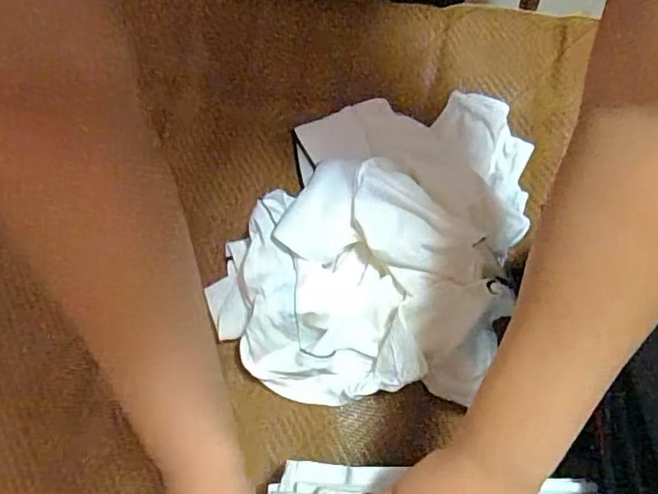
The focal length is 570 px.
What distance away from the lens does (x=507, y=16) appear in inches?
25.59

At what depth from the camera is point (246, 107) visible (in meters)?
0.661

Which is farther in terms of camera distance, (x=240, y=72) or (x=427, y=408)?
(x=240, y=72)

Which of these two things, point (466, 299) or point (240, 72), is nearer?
point (466, 299)

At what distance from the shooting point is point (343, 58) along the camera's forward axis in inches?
26.28

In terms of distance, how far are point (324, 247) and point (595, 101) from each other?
0.299 metres

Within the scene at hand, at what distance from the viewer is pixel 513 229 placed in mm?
530

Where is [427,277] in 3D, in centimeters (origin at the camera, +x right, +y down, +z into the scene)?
(8.9, 2.7, 50.7)

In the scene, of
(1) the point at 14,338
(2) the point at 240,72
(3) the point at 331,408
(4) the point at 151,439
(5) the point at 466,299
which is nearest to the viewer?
(4) the point at 151,439

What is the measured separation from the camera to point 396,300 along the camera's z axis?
523 millimetres

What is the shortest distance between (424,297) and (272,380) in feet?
0.537

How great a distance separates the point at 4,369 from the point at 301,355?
0.313 metres

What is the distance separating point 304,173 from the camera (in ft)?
2.015

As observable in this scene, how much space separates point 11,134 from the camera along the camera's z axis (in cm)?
70.7

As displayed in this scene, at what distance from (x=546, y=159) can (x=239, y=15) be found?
0.399 meters

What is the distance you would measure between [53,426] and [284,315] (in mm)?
259

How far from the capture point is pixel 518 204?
1.858ft

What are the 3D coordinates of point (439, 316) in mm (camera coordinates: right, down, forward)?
(99, 62, 504)

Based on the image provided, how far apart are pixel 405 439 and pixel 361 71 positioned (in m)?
0.408

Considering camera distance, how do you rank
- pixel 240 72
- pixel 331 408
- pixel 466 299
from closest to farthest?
pixel 466 299, pixel 331 408, pixel 240 72

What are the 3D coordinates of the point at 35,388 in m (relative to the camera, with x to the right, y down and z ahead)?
(-0.289, 0.140, 0.590)

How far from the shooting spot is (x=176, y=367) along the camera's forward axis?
1.001 ft

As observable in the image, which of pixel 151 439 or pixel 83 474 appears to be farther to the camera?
pixel 83 474
